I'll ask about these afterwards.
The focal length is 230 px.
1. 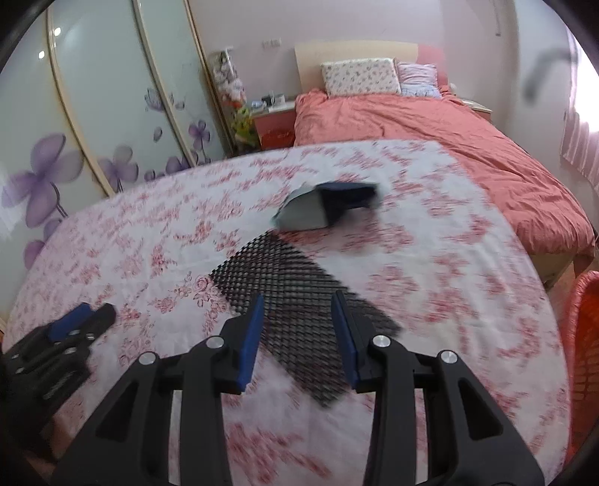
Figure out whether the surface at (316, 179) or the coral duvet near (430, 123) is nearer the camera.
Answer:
The surface at (316, 179).
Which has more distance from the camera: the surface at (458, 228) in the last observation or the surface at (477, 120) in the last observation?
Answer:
The surface at (477, 120) in the last observation.
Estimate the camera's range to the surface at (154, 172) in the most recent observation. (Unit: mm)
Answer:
1240 millimetres.
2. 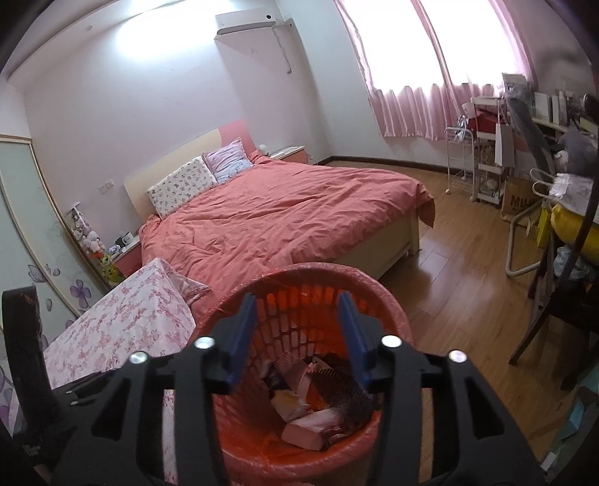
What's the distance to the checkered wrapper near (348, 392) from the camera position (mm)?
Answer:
315 millimetres.
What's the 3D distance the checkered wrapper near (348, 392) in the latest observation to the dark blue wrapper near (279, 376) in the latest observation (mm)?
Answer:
125 millimetres.
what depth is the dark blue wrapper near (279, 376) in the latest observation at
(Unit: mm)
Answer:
361 millimetres.
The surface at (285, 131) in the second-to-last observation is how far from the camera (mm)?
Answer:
1879 millimetres.
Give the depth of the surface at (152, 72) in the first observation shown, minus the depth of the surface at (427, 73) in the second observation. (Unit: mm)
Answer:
-357 millimetres.
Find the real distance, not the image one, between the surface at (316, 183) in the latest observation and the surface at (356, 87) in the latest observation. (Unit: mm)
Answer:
1779 millimetres.
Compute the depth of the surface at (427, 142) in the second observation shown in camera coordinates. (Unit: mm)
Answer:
1895 millimetres.
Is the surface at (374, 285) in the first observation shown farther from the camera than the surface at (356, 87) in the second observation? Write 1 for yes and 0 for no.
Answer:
0
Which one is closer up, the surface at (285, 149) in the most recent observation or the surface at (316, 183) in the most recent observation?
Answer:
The surface at (316, 183) in the most recent observation.
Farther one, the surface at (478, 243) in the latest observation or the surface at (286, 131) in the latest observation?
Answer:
The surface at (286, 131) in the latest observation.
